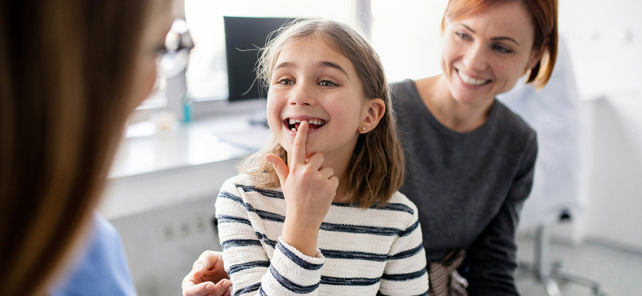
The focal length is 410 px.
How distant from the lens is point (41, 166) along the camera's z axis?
1.02 ft

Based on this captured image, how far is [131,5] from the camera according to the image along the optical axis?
1.12ft

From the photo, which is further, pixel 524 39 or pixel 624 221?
pixel 624 221

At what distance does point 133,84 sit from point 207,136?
1.59 metres

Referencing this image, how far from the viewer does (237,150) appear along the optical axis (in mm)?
1690

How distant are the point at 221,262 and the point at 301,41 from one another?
18.4 inches

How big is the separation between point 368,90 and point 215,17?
1.61m

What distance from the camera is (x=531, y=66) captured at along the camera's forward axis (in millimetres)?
1156

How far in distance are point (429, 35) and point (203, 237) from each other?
6.87 feet

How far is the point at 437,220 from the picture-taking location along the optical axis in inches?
40.9

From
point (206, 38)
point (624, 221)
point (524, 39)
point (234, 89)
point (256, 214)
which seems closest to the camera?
point (256, 214)

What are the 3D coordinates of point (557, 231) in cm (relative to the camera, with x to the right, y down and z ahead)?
(173, 61, 302)

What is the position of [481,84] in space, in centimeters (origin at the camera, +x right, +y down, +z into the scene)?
(42, -16, 107)

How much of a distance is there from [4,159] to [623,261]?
3.36 meters

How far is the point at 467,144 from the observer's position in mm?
1123

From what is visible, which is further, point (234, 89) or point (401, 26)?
point (401, 26)

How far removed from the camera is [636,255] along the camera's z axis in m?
2.78

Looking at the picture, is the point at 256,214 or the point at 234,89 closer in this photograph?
the point at 256,214

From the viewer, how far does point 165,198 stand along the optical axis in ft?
4.92

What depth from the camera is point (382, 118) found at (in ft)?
2.97

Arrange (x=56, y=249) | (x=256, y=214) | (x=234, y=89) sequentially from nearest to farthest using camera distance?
(x=56, y=249) → (x=256, y=214) → (x=234, y=89)

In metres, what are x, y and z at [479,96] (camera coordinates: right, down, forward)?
(0.41, -0.13, 1.08)

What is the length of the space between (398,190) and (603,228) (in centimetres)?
269
